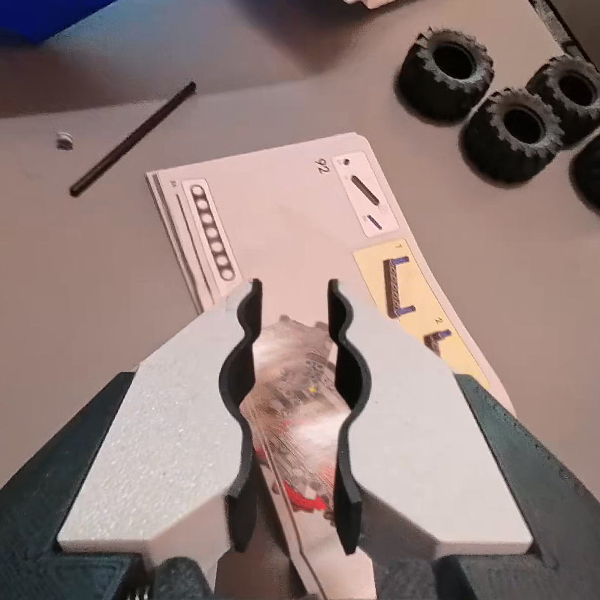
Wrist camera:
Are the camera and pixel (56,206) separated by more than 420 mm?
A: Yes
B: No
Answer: B
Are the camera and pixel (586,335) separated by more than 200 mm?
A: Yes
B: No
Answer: A
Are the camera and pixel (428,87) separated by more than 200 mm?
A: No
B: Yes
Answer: B
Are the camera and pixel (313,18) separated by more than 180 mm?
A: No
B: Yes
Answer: B
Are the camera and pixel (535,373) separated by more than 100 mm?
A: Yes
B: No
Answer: A
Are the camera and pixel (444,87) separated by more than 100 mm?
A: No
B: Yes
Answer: B
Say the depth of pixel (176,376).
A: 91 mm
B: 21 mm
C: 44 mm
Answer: A
